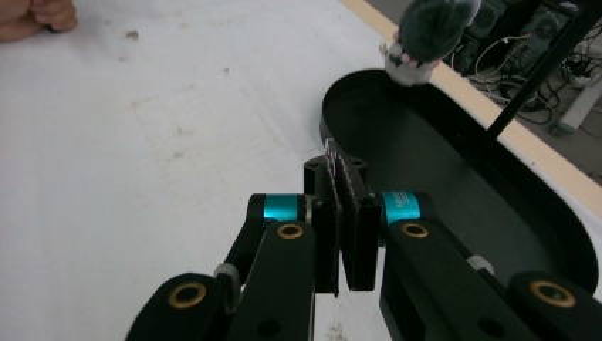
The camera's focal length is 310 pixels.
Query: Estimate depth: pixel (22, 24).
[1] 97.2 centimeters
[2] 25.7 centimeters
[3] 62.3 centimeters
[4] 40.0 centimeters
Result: [4]
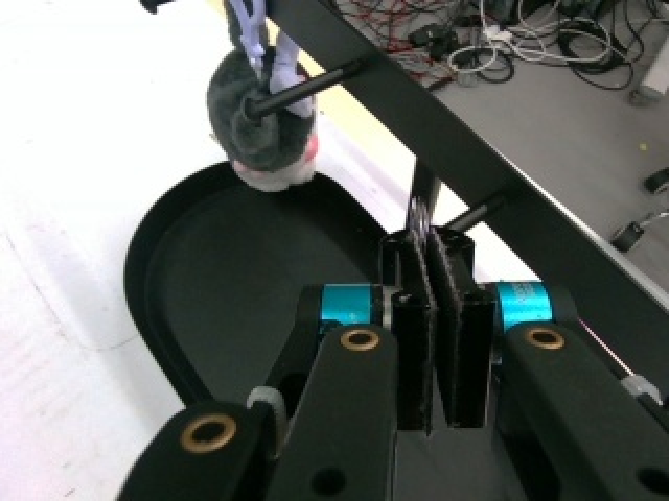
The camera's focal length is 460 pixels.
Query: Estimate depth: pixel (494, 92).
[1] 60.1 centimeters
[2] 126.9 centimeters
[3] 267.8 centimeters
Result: [2]
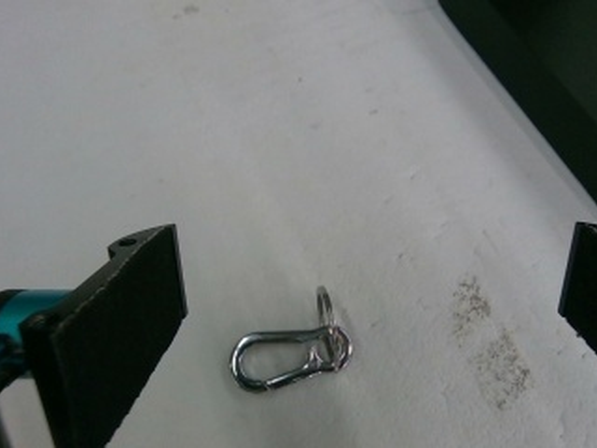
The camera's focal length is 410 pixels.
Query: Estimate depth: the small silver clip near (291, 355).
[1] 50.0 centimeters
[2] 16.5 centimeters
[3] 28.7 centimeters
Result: [2]
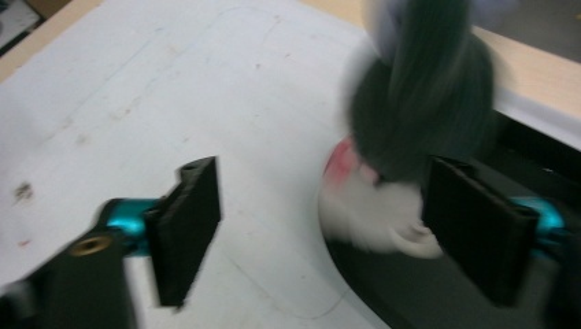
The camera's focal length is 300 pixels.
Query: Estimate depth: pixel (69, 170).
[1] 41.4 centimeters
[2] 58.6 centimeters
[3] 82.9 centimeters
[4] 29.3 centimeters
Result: [4]
